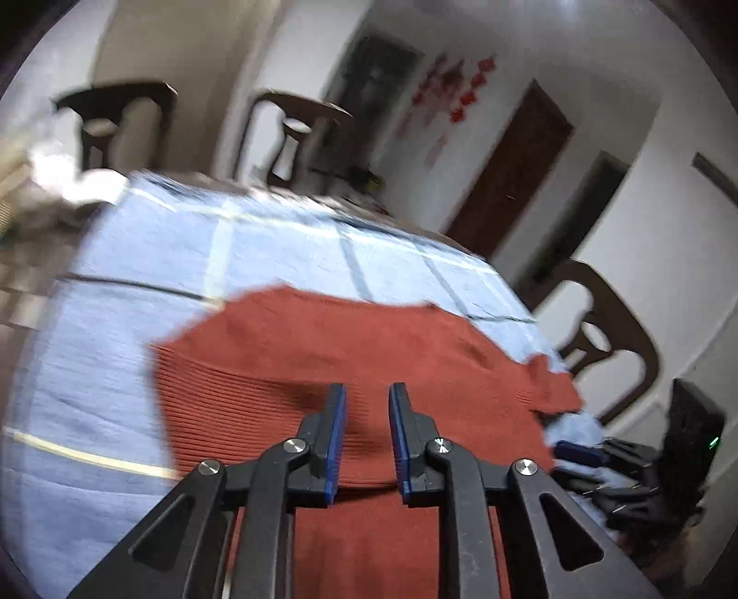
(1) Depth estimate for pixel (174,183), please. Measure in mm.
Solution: Depth: 298 millimeters.
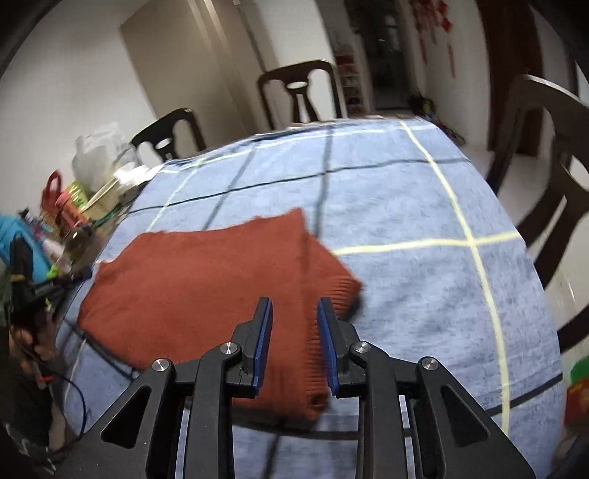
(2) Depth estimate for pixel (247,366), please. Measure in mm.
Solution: Depth: 72 millimeters.
